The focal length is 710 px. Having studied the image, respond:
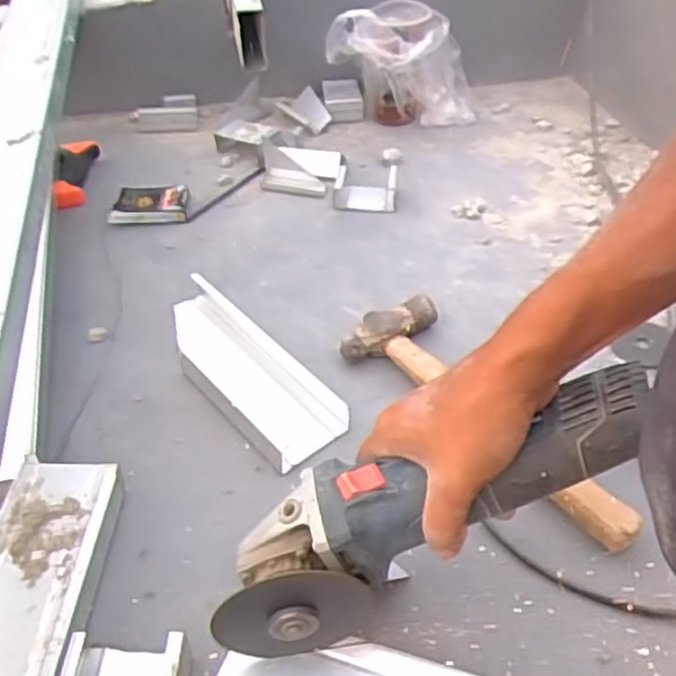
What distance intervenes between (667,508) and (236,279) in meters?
0.633

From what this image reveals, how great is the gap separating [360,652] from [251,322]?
0.360m

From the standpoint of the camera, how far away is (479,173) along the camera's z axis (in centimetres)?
98.3

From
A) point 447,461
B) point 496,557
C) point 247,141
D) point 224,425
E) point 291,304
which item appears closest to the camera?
point 447,461

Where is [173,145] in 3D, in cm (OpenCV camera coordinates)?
(-23.8, -27.8, 102.7)

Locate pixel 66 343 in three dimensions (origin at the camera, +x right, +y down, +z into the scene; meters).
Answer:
(-0.270, 0.006, 0.708)

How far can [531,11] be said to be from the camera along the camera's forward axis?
1.193 meters

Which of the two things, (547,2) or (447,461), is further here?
(547,2)

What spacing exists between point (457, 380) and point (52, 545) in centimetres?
32.0

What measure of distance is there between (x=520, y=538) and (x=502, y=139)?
68.9 centimetres

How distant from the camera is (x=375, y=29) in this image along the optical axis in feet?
3.246

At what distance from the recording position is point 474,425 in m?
0.387

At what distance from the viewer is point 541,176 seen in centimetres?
97.3

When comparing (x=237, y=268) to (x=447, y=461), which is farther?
(x=237, y=268)

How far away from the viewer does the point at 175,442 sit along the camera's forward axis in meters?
0.625

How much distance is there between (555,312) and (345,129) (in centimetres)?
77.0

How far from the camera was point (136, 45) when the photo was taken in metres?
1.047

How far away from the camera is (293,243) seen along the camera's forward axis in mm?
853

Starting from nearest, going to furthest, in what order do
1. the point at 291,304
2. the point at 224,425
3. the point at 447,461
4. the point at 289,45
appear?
the point at 447,461
the point at 224,425
the point at 291,304
the point at 289,45

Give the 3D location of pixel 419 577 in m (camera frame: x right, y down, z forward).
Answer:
(0.059, 0.175, 0.519)

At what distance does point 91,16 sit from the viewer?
1017 millimetres

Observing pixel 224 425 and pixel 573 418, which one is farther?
pixel 224 425
